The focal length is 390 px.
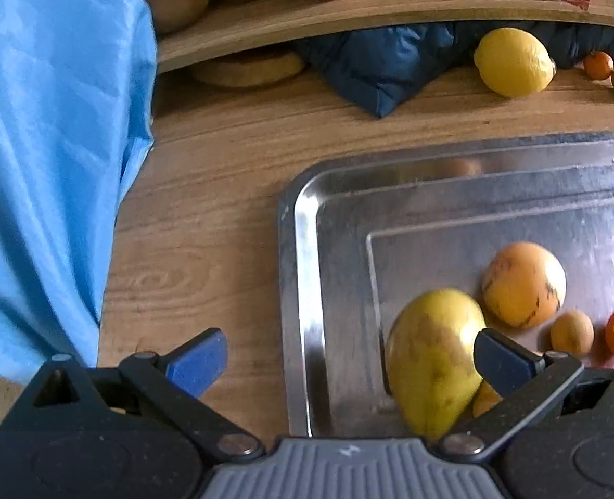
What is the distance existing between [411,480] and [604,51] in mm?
399

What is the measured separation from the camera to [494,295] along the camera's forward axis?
186 millimetres

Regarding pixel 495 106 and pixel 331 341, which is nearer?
pixel 331 341

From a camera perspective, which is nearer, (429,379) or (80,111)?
(429,379)

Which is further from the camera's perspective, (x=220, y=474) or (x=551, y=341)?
(x=551, y=341)

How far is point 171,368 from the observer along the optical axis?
96 mm

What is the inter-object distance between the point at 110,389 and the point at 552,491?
9.8cm

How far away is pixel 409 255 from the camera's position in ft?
0.755

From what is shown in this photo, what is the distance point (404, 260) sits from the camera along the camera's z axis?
23.0 centimetres

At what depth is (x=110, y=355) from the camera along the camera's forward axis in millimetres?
245

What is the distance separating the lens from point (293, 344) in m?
0.208

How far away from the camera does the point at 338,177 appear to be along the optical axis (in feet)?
0.820

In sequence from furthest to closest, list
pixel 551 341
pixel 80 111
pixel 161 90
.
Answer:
pixel 161 90 > pixel 80 111 > pixel 551 341

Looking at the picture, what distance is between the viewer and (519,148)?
0.226 metres

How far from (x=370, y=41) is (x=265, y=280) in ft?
0.623

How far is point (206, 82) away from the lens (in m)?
0.340

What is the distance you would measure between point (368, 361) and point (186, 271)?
13.7 cm

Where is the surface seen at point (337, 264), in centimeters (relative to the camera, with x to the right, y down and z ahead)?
(1.9, 0.9, 23.8)

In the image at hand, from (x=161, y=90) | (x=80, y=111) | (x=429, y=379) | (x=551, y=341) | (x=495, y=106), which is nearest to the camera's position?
(x=429, y=379)

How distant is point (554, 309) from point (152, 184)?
0.994 ft

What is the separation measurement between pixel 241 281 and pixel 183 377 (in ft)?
0.482

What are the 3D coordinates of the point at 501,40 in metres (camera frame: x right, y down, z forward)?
(0.141, -0.156, 0.228)

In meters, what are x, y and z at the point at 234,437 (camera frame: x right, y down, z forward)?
(-0.014, 0.035, 0.065)
